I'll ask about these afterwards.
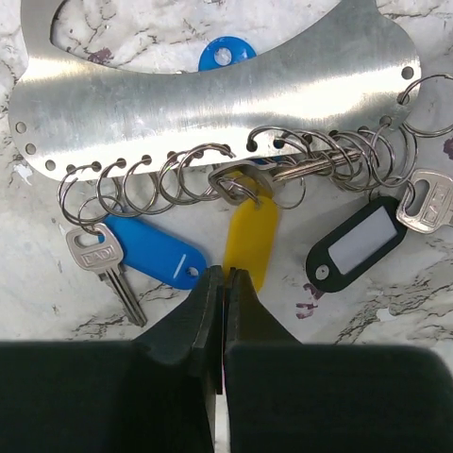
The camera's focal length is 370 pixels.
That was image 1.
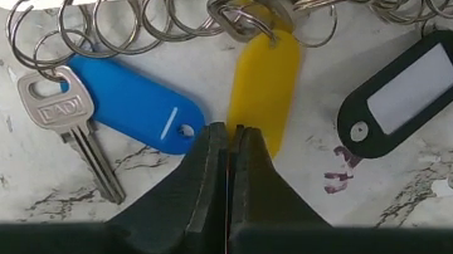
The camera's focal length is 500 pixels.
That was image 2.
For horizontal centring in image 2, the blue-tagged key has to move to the right.
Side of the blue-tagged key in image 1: left.
